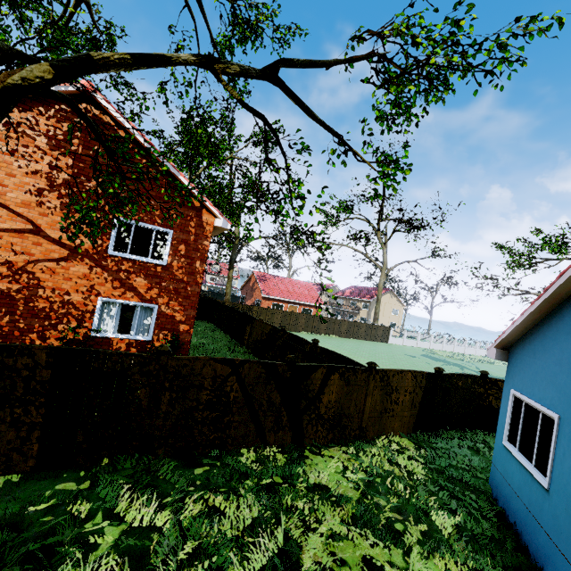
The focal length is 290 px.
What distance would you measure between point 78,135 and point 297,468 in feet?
41.0

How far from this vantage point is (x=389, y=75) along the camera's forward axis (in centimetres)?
528

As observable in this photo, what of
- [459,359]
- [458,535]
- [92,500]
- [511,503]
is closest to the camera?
[92,500]

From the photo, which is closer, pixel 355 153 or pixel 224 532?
pixel 224 532

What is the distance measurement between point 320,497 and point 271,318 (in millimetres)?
27097

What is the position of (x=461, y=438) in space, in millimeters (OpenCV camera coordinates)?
(6519, 5661, 10562)

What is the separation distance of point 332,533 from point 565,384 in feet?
17.0

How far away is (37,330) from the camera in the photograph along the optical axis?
31.6 ft

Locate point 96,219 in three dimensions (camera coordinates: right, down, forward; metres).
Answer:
(-4.67, -1.62, 7.07)

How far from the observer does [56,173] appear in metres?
9.62

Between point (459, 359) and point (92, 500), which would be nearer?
point (92, 500)

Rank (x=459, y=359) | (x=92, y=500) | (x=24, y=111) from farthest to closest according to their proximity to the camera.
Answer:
(x=459, y=359)
(x=24, y=111)
(x=92, y=500)

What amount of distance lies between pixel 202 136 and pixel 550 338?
59.6ft

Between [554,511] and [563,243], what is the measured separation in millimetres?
18546

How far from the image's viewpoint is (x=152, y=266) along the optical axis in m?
11.1

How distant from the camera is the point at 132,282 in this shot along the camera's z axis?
35.4 feet

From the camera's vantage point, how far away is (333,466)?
23.7 feet

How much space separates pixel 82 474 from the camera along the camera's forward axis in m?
5.61

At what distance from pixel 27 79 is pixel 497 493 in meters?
12.0

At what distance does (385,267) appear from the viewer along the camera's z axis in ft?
171

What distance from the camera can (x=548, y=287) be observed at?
5.95 meters

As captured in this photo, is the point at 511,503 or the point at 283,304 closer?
the point at 511,503

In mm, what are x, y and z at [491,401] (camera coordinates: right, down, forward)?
(8593, 4865, 11930)
